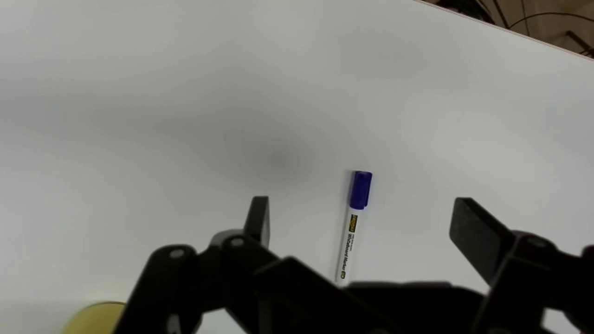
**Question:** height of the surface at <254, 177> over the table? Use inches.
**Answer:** 0.0

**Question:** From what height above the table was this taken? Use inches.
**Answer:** 12.6

